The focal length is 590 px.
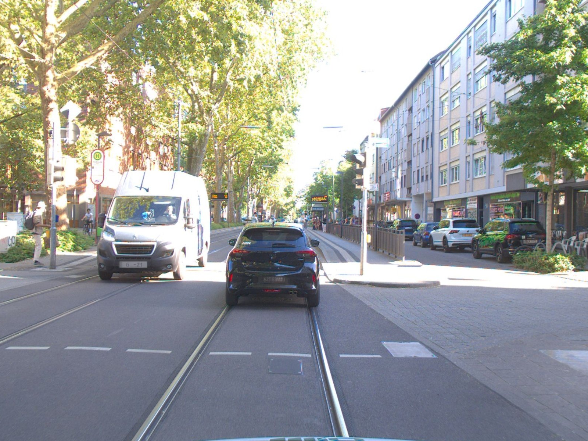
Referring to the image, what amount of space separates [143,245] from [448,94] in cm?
3889

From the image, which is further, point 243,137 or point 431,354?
point 243,137

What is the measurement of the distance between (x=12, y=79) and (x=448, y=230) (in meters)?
26.5

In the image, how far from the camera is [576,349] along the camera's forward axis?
7237 mm

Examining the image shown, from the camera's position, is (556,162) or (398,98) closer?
(556,162)

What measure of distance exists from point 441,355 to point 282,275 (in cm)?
354

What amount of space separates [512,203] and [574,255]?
2070 centimetres

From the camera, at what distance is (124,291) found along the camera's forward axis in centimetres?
1212

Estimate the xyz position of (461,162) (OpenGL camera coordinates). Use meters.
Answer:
(12.48, 4.11, -44.38)

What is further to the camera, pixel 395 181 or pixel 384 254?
pixel 395 181

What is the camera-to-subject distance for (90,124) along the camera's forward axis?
48505 millimetres

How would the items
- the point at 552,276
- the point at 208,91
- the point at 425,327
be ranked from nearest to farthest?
the point at 425,327
the point at 552,276
the point at 208,91

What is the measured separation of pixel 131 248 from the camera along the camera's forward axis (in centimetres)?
1414

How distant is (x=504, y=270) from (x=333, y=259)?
552cm

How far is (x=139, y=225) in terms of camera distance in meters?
14.4

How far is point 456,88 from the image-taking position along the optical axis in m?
46.2

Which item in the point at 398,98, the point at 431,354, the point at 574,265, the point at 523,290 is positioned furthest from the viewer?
the point at 398,98

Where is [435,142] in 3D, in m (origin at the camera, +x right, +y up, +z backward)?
(12.46, 6.58, -52.32)

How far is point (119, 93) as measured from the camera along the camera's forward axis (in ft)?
170

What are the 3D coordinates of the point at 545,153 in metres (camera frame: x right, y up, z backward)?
(8.52, 2.17, -20.19)

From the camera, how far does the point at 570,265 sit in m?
18.9

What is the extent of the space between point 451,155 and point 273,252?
3999 cm

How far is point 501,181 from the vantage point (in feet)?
117
